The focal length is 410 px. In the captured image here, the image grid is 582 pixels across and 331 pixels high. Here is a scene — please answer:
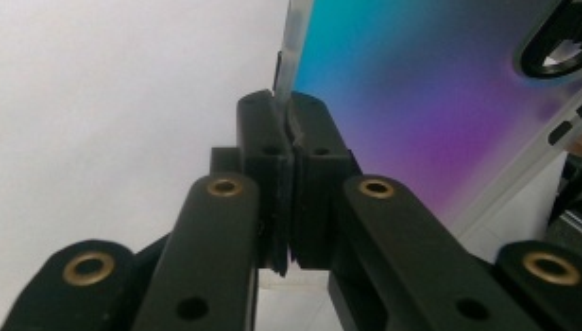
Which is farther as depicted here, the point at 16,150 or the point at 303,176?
the point at 16,150

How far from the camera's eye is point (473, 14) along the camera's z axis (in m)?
0.119

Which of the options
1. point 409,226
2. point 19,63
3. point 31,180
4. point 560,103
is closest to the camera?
point 409,226

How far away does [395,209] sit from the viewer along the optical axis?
3.00 inches

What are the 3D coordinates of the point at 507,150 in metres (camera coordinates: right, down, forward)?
(0.087, -0.006, 0.176)

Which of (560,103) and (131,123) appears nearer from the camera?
(560,103)

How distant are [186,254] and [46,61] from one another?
0.857ft

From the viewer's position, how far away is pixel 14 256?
0.197 meters

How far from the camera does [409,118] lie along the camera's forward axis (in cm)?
15.1

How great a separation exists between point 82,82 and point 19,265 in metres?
0.126

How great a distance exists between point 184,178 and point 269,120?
0.520 feet

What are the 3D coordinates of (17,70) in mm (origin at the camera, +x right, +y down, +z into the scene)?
(-178, -62, 250)

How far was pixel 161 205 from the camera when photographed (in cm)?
23.7

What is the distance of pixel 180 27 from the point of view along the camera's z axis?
1.031 feet

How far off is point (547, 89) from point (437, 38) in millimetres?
54

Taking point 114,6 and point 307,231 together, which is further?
point 114,6

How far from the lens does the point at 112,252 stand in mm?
64

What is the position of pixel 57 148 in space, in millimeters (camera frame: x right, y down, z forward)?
(-140, -10, 233)

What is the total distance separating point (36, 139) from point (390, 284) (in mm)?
240

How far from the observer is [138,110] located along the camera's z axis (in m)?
0.264

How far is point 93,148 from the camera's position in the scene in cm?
24.1

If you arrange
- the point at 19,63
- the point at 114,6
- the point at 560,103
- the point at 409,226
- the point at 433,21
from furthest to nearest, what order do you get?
the point at 114,6
the point at 19,63
the point at 560,103
the point at 433,21
the point at 409,226

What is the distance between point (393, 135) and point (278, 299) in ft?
0.402
